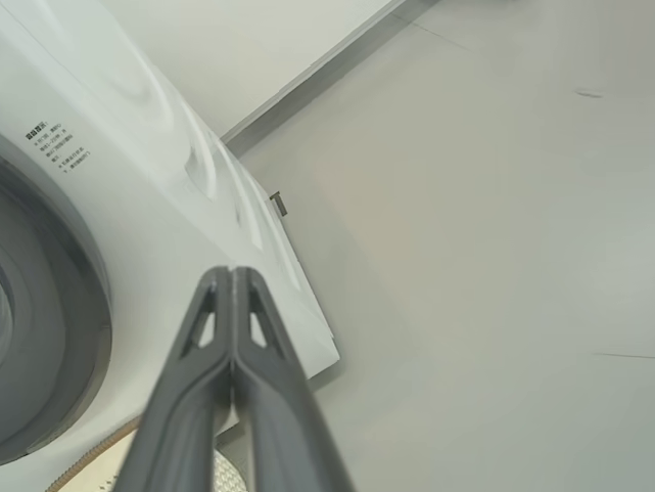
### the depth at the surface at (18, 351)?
about 0.448 m

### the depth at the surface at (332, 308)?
about 0.762 m

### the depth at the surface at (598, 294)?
about 0.586 m

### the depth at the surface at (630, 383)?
about 0.513 m

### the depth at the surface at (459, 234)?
about 0.732 m

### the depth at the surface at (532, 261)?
about 0.650 m

